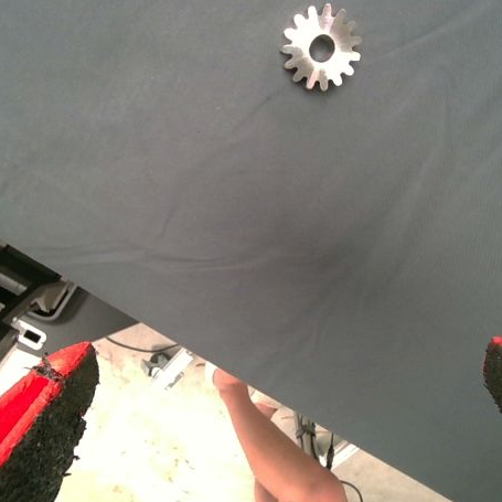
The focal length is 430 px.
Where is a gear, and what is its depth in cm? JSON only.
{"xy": [317, 25], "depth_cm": 26.1}
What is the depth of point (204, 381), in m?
1.391
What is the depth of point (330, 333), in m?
0.377
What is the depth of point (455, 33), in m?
0.283
